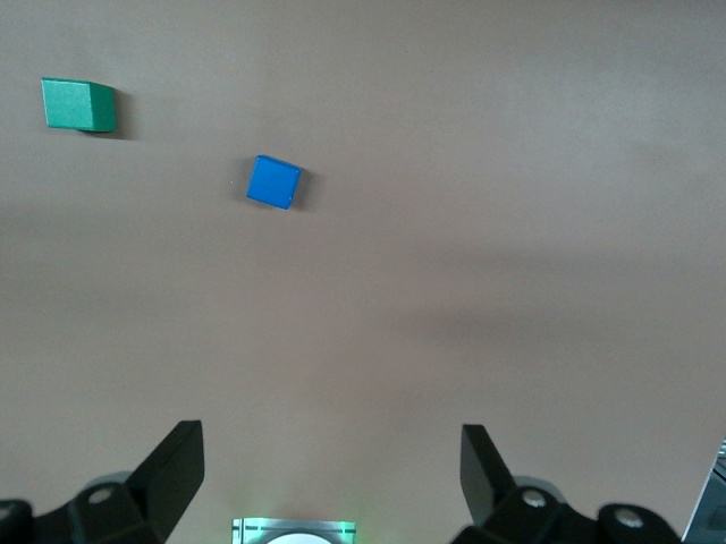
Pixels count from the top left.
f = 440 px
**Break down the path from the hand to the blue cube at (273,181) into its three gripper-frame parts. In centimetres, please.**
Left 9.1 centimeters, up 12.5 centimeters, forward 35.4 centimeters.

